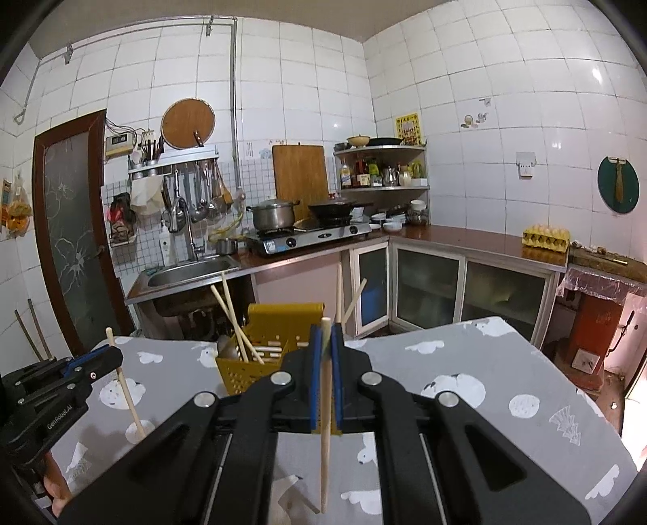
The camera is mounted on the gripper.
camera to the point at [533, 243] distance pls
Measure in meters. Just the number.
1.00
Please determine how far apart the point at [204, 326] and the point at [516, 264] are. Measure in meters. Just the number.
1.74
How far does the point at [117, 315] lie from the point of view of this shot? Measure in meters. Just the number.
1.23
